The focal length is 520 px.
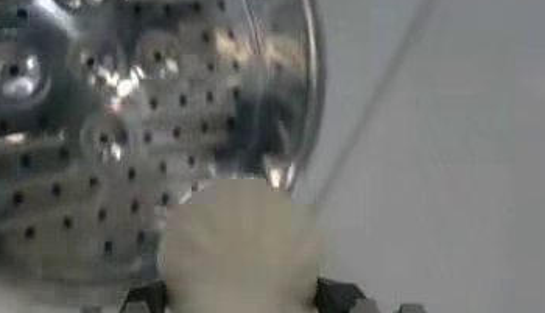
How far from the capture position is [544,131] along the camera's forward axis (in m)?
0.53

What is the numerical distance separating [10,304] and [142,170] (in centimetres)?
13.0

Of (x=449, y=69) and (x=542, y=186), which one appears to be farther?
(x=449, y=69)

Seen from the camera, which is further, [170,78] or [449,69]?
[449,69]

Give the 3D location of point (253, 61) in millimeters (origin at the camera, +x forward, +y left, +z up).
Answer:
(391, 16, 71)

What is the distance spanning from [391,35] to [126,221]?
1.637 ft

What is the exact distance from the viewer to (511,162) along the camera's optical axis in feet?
1.72

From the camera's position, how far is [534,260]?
436mm

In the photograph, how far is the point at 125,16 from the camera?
35.4cm

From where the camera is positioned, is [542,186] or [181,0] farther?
[542,186]

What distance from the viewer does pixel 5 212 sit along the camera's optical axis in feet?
0.99

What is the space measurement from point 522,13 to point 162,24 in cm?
50.8

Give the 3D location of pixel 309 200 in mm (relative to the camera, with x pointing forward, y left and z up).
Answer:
(618, -41, -52)

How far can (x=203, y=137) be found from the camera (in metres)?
0.38

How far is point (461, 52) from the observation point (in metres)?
0.70

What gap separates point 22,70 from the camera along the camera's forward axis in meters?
0.31

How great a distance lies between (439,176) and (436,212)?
0.161 feet

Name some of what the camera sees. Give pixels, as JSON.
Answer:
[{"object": "bun", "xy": [239, 259]}]
